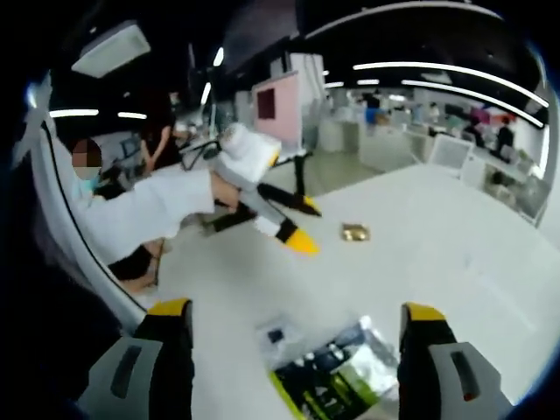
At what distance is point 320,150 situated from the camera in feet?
11.529

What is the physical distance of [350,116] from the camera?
2.569 metres

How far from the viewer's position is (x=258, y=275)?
328 millimetres

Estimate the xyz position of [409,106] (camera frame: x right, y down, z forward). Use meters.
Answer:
(2.493, -2.392, 2.833)

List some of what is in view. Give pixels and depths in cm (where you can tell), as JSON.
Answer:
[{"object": "green sachet", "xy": [336, 378]}, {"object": "table", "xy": [455, 236]}, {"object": "gold packet", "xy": [355, 233], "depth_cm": 39.5}]

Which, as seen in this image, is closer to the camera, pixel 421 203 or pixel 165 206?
pixel 165 206

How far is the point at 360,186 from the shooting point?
0.592 meters

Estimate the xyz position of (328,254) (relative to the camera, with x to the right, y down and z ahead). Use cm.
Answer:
(7.2, 7.0, 35.5)

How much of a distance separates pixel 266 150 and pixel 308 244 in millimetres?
140

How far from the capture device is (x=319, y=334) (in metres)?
0.222

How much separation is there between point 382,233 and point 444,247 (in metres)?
0.163

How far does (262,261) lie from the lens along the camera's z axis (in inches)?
14.06

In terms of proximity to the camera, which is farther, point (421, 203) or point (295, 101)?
point (421, 203)

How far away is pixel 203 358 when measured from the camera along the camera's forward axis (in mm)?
191

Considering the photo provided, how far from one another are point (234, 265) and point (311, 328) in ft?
0.649

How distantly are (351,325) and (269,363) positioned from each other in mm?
128

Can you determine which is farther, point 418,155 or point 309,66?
point 309,66

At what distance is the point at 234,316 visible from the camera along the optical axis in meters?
0.256
